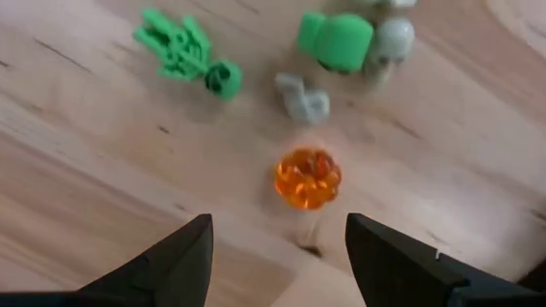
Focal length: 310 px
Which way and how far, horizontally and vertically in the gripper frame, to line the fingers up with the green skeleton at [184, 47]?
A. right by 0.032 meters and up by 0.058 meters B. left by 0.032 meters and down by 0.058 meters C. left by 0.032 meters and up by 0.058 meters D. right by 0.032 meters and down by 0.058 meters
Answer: C. left by 0.032 meters and up by 0.058 meters
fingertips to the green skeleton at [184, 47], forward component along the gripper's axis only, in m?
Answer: 0.007 meters
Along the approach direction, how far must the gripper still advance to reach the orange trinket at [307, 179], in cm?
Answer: 0.7 centimeters
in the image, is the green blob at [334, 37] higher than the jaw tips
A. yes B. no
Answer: A. yes
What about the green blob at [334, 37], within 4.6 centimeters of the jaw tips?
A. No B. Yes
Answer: A. No
